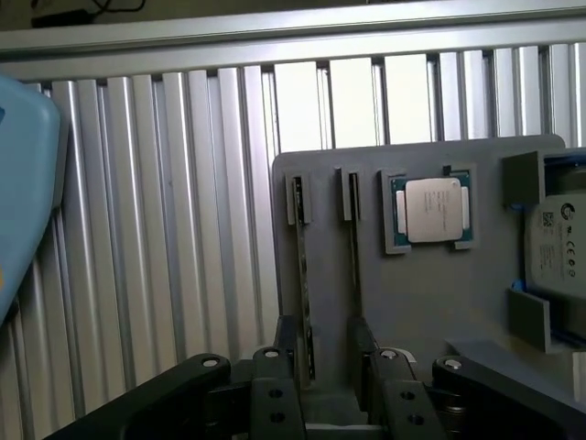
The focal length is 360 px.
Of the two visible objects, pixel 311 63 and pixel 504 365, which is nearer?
pixel 504 365

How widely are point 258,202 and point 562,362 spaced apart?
25.1cm

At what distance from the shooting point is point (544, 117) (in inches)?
10.31

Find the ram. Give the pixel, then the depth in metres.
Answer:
[303,275], 0.245 metres

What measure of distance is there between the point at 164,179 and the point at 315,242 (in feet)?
0.40

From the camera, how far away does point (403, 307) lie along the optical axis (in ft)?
0.84

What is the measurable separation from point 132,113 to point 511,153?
27.5 centimetres

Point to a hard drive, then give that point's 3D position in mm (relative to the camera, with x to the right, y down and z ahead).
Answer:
(557,240), at (163, 10, 219)

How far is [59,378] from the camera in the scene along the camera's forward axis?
0.878 feet

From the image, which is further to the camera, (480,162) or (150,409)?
(480,162)

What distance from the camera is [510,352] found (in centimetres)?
25.8

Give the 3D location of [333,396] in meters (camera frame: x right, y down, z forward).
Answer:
(0.030, 0.124, 0.259)

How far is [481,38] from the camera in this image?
259 mm

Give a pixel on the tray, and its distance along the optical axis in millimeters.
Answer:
[413,302], 257 millimeters

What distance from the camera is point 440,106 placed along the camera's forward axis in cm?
26.1

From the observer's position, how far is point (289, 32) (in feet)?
0.85

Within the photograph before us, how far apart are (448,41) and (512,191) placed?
0.12 m

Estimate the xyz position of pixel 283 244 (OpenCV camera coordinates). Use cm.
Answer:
(-0.6, 1.4, 26.0)

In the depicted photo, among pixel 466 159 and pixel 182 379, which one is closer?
pixel 182 379

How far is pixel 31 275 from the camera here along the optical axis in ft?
0.87

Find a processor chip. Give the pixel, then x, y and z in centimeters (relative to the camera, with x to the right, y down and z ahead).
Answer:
(432, 209), at (9.4, -1.0, 24.1)
